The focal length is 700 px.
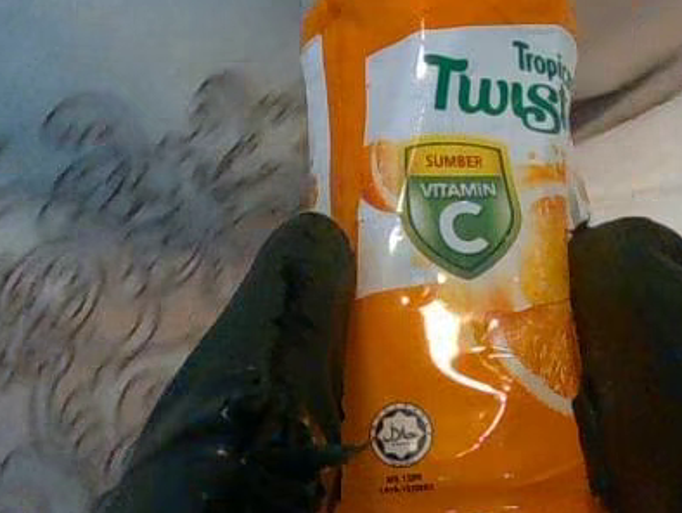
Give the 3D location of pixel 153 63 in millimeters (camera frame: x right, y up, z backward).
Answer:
(-67, 69, -257)

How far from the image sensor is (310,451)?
0.074 metres

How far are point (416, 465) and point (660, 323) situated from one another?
0.036 meters

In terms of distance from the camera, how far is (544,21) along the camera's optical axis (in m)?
0.114

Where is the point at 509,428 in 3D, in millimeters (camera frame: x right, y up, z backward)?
(21, -22, -90)

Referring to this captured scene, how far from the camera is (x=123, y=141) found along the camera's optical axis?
26.0cm

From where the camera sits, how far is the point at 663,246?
0.088m

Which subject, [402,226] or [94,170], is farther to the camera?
[94,170]

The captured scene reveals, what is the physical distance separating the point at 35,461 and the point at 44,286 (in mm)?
60

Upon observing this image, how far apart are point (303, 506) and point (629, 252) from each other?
49 millimetres

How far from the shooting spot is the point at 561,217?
0.103m

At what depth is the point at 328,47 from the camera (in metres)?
0.120

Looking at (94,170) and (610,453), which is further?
(94,170)

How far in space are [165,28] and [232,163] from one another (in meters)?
0.059

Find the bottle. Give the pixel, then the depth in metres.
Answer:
[454,288], 0.097 metres

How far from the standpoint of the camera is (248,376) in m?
0.072

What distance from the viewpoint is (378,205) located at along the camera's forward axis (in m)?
0.105

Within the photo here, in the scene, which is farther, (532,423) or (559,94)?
(559,94)
